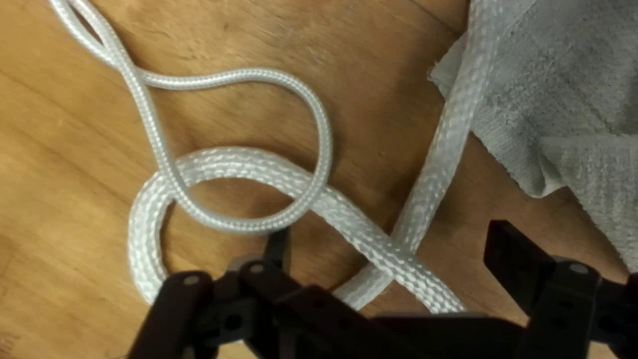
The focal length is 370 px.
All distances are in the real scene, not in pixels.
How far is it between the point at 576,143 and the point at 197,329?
16.3cm

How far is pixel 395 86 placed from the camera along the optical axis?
0.163m

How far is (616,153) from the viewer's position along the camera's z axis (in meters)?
0.147

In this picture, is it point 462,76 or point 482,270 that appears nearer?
point 462,76

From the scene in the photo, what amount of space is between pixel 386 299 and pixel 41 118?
0.590 ft

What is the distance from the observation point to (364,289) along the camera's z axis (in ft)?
0.557

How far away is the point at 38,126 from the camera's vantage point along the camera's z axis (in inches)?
6.44

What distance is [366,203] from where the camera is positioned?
172mm

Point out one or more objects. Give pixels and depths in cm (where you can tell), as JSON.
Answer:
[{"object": "thinner white cord", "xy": [324, 134]}, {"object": "thick white braided rope", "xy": [359, 231]}, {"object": "wooden desk", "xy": [65, 199], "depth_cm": 17.0}]

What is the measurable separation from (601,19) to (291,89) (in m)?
0.137

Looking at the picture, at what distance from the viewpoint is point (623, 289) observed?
0.364ft

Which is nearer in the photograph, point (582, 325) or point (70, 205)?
point (582, 325)

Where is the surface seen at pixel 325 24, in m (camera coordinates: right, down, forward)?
(0.002, -0.068, 0.158)

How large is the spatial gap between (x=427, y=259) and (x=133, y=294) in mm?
144

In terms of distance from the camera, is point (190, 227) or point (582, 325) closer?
point (582, 325)

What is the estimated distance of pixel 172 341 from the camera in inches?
3.31

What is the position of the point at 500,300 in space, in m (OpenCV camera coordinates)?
(0.089, 0.059, 0.181)

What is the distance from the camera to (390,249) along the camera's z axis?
15.8 cm
